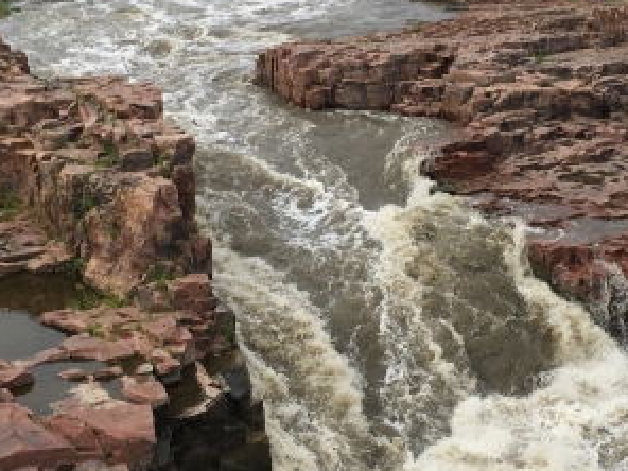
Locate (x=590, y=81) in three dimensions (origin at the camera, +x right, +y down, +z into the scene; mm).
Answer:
(4725, -2624, 18835)

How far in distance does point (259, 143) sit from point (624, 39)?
8612mm

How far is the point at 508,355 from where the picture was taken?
12945 millimetres

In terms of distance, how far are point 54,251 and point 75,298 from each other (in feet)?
3.51

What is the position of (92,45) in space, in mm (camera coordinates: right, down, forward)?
(-4906, -4208, 24677)

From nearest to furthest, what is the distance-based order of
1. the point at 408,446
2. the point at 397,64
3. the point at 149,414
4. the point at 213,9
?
the point at 149,414 → the point at 408,446 → the point at 397,64 → the point at 213,9

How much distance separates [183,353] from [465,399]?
3441mm

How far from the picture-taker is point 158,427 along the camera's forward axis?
32.1 ft

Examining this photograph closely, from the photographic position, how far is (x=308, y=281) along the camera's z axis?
1379cm

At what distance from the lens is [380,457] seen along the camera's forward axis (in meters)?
11.3

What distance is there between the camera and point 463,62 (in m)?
20.1

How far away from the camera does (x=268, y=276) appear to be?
13844 mm

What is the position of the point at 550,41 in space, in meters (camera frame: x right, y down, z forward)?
(4.64, -3.80, 21.61)

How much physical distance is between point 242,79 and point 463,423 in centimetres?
1153

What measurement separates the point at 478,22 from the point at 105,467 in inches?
689

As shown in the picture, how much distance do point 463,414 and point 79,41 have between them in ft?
52.8

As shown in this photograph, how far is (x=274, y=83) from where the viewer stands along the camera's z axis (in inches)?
827

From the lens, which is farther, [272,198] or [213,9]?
[213,9]

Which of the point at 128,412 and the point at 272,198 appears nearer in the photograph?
the point at 128,412

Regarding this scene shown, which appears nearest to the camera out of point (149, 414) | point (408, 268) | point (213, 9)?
point (149, 414)

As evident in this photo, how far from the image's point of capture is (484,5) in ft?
95.0

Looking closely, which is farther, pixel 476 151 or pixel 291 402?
pixel 476 151

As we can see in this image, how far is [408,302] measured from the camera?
1334 cm
